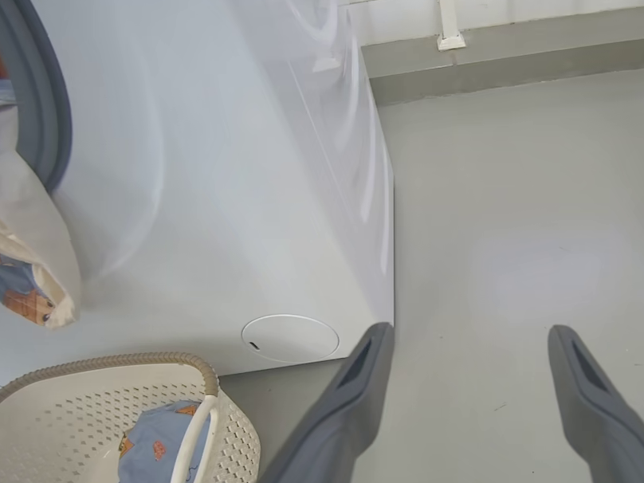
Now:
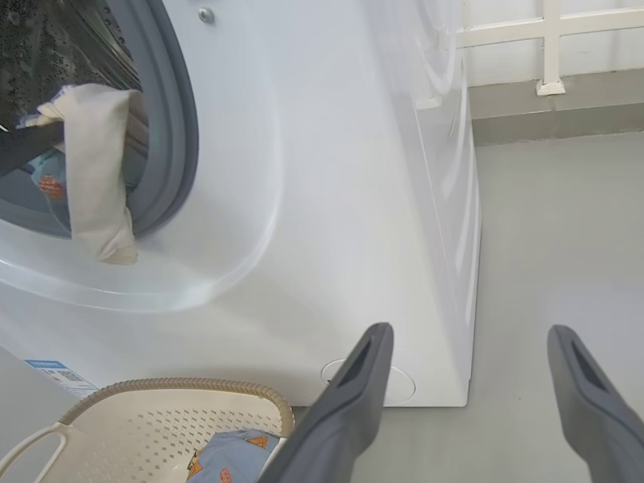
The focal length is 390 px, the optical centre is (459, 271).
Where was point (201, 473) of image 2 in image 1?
[133, 450]
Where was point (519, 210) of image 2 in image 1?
[430, 165]
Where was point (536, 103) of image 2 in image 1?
[437, 58]
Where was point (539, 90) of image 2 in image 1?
[440, 45]
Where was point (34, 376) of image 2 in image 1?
out of view
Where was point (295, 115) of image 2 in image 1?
[162, 72]
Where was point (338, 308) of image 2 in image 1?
[244, 267]
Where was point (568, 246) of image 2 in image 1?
[477, 195]
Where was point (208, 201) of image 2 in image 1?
[89, 171]
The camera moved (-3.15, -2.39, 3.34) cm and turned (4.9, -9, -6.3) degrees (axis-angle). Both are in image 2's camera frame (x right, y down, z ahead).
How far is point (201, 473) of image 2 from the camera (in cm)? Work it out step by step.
Same point in image 1: (133, 450)
Lens distortion: too large to triangulate
Depth: about 40.9 cm
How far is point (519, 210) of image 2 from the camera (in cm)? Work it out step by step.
Same point in image 1: (430, 165)
Lens distortion: small
Corrected for the turn = (430, 165) rotated by (-4.9, 9, 6.3) degrees = (501, 201)
Parallax in x = 501 - 519 = -18 px
Pixels from centre = 501 - 459 = 42 px
Depth = (focal length * move right - pixels from centre * move ahead) / parallax = (390 * (-3.15) - 42 * 3.34) / (-18) = (-1228.5 - 140.28) / (-18) = -1368.78 / (-18) = 76.0 cm
